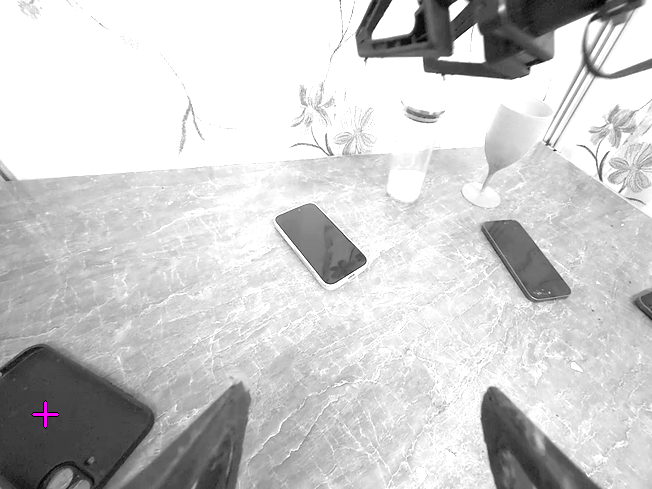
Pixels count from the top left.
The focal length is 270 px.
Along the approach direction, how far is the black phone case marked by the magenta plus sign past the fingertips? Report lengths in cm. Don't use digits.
Nine centimetres.
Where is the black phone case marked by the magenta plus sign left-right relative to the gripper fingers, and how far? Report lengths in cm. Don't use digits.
Twenty-seven centimetres left.
